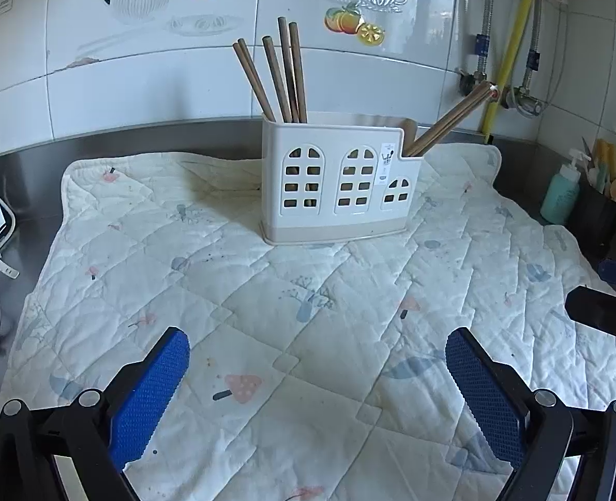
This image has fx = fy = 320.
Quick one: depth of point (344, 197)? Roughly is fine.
14 in
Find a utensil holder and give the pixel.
(340, 179)
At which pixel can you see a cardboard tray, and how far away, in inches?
not in view
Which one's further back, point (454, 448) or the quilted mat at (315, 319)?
the quilted mat at (315, 319)
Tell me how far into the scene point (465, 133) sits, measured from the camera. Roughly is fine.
21 in
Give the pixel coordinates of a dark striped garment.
no dark striped garment visible
